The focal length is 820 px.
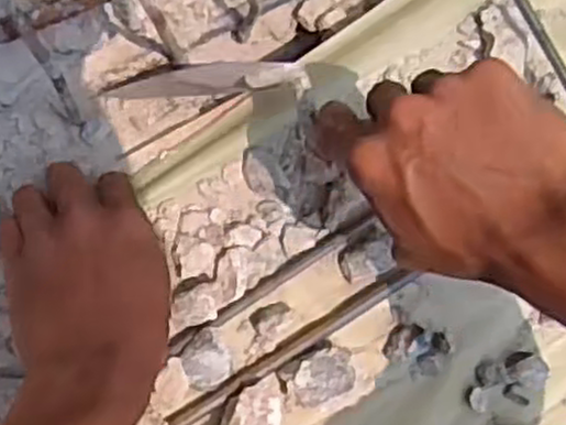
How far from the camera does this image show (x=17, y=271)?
372mm

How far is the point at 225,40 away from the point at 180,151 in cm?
10.0

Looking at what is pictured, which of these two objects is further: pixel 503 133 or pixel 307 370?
pixel 307 370

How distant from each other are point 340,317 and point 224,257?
0.247ft

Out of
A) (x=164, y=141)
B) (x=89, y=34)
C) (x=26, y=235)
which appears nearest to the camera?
(x=26, y=235)

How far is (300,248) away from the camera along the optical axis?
0.469 meters

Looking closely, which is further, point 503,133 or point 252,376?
point 252,376

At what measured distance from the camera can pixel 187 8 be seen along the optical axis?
0.479m

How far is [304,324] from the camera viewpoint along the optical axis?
0.465 meters

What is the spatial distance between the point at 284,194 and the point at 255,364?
0.325 ft

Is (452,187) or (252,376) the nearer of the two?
(452,187)

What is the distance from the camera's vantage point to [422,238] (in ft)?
1.120

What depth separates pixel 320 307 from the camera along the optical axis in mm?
467

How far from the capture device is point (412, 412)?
0.474 meters

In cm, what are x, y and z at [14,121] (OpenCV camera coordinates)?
(-15.0, -5.1, 44.9)

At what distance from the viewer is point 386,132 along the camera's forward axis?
342mm

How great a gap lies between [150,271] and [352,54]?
20.0 centimetres

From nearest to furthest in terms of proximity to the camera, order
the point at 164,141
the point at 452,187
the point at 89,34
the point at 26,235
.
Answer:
the point at 452,187 → the point at 26,235 → the point at 89,34 → the point at 164,141

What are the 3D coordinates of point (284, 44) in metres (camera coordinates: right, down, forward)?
(0.000, -0.110, 0.546)

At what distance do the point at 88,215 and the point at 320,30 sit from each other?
22.1 centimetres

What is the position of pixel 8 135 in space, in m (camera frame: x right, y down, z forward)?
(-0.153, -0.043, 0.448)

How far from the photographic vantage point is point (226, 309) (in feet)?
1.479

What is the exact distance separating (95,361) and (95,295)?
0.107 feet
